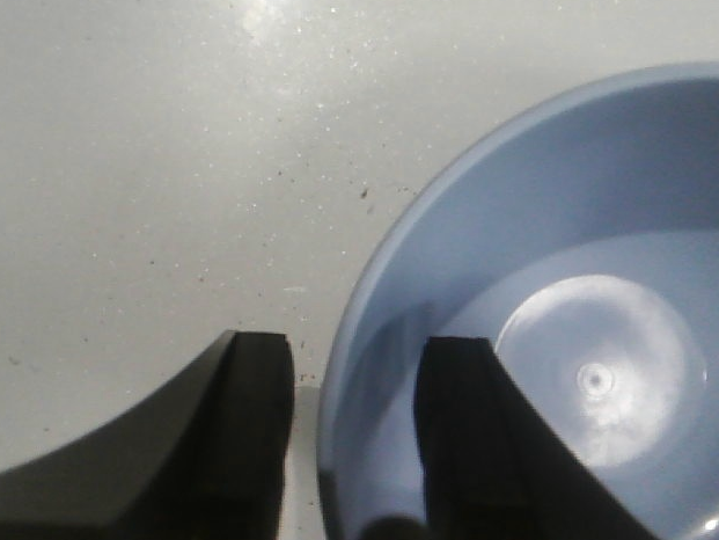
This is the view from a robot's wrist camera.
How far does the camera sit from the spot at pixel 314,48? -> 147 mm
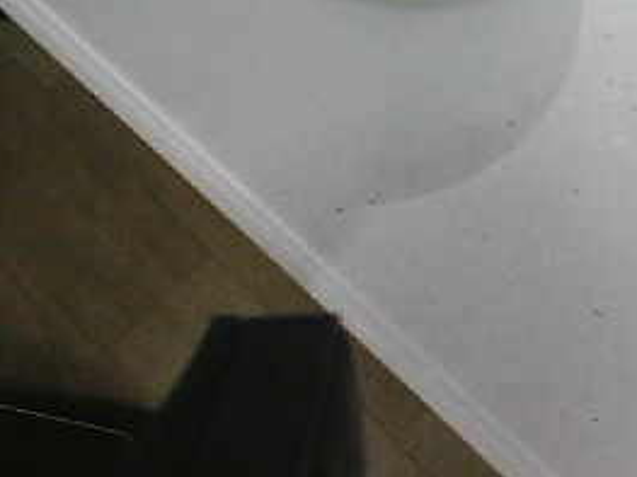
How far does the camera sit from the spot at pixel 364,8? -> 385 mm
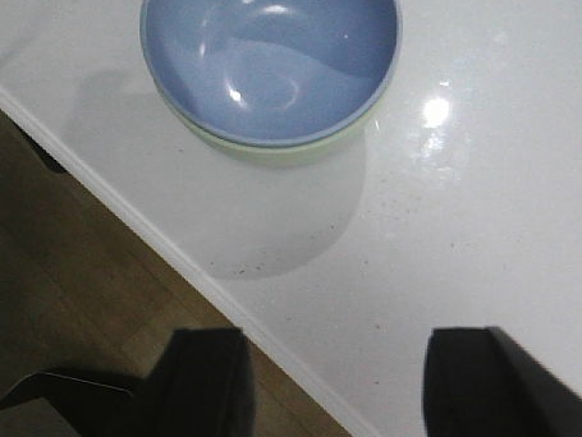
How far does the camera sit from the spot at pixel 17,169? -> 1276 mm
